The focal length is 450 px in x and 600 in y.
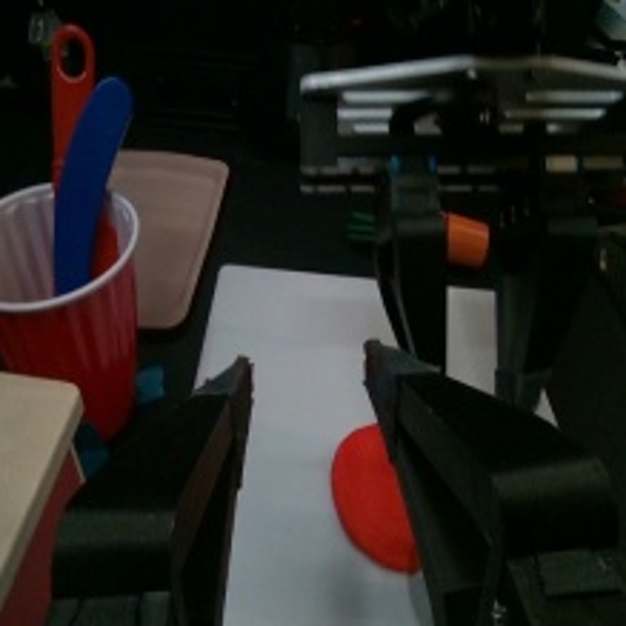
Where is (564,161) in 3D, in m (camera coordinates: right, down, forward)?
(0.105, -0.048, 0.186)

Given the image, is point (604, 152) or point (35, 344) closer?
point (604, 152)

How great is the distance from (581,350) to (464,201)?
18.3cm

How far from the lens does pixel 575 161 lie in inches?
7.34

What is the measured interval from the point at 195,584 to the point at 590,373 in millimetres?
369

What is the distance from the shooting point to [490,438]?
0.279ft

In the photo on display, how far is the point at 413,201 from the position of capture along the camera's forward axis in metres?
0.189

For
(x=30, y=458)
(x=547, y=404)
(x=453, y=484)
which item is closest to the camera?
(x=453, y=484)

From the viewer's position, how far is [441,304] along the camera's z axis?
0.198m

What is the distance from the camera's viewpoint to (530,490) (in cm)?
7.4

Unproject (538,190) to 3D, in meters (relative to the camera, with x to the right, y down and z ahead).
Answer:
(0.095, -0.039, 0.188)

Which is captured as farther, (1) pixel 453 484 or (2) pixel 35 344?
(2) pixel 35 344

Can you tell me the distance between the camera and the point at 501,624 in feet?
0.249

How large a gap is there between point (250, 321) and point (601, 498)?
1.021 ft

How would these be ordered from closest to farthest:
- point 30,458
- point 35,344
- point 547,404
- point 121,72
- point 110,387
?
1. point 30,458
2. point 35,344
3. point 110,387
4. point 547,404
5. point 121,72

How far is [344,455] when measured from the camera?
0.952ft

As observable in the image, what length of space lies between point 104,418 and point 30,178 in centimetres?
29.8

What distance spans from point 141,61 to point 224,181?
289mm

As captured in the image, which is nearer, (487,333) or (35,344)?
(35,344)

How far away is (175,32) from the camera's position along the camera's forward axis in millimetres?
642

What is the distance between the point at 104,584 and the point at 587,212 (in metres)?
0.200

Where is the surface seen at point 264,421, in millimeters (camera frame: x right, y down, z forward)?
(-34, 57, 313)

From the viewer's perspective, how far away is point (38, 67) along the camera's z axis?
625mm
